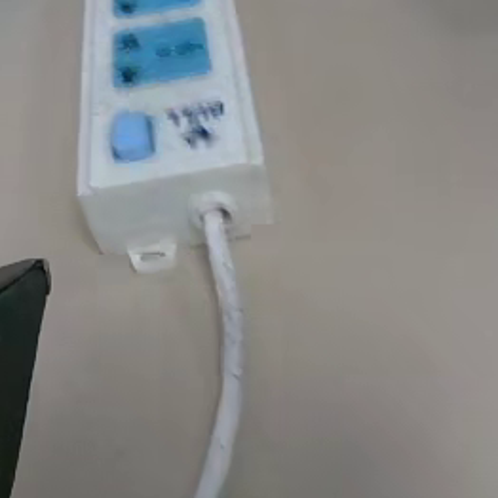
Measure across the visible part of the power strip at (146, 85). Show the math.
Real span: about 5.3 cm
Opposite edges: (83, 98), (245, 66)
Span in the image = sqrt((245 - 83)^2 + (98 - 66)^2) = 165 px
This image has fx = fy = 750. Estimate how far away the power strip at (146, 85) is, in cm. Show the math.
Distance from the camera = focal length * real span / span in the image = 750 * 5.3 / 165 = 24.1 cm
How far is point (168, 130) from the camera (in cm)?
22.4
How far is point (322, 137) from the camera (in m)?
0.26
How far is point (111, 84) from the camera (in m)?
0.24
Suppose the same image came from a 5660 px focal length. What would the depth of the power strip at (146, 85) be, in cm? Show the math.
Distance from the camera = focal length * real span / span in the image = 5660 * 5.3 / 165 = 181.8 cm
